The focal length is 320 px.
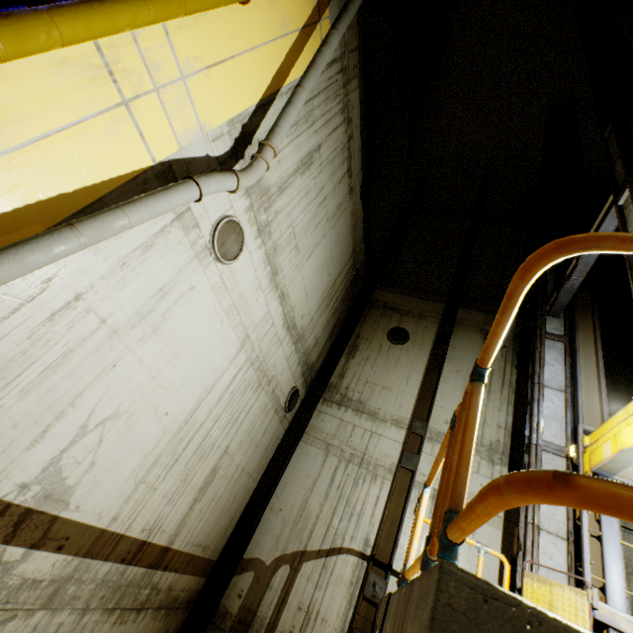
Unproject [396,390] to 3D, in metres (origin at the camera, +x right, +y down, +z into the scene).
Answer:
(2.63, 2.43, 10.44)

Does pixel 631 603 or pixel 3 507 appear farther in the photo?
pixel 631 603

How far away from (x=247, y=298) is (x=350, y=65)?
6433 mm

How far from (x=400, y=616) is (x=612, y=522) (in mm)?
6621

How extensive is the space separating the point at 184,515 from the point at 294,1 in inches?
378

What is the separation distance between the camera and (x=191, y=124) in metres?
4.23

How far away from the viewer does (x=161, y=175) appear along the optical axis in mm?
4023

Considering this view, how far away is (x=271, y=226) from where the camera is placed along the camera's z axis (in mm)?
6465

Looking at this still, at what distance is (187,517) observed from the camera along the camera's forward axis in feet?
20.6

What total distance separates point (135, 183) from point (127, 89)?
0.94 metres

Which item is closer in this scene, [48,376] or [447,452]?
[447,452]

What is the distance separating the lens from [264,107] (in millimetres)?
5422

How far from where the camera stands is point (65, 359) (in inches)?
139

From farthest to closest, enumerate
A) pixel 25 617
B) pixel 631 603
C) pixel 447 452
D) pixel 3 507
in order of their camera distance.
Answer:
1. pixel 631 603
2. pixel 25 617
3. pixel 3 507
4. pixel 447 452

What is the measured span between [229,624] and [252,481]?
2882 mm

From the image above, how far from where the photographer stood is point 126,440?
14.8 ft

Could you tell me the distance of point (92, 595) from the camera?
183 inches

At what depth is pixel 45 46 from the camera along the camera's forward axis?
8.14 feet

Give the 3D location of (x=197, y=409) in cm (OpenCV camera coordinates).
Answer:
(-217, 170, 576)

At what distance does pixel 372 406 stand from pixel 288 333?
397cm

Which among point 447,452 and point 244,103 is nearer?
point 447,452

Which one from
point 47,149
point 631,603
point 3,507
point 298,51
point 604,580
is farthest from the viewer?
point 631,603

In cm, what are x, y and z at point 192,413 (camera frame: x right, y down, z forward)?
(-222, 174, 566)
